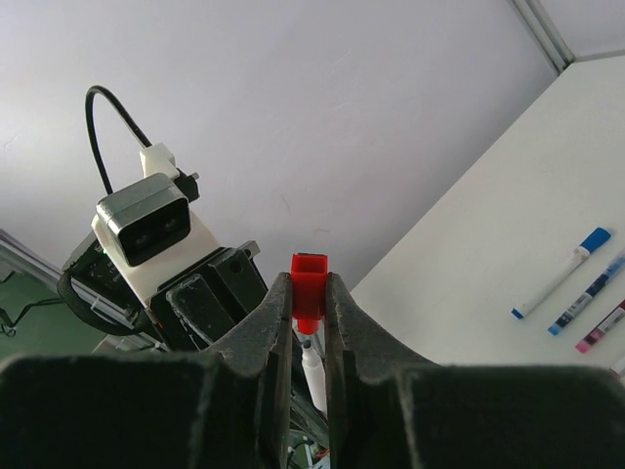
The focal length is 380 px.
**Q: distance between the point at [63, 75] and the point at [301, 169]? Use cm. Format: JSON**
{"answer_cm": 45.3}

**Using depth, how far is the point at [190, 27] from the point at [283, 326]? Use cm. Format: JSON**
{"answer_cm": 73.0}

**What's the z-distance of the point at [4, 170] from the camera? Use cm. Format: JSON**
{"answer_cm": 69.1}

**checking depth order, the point at [508, 261] or the point at [283, 326] nearer the camera? Format: JSON**
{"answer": "point at [283, 326]"}

**What distance separates the point at [187, 281] from the point at [508, 261]? Use cm. Format: JSON**
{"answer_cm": 47.2}

**Verify: the point at [187, 281] has smaller depth from the camera than the point at [63, 75]. Format: JSON**
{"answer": true}

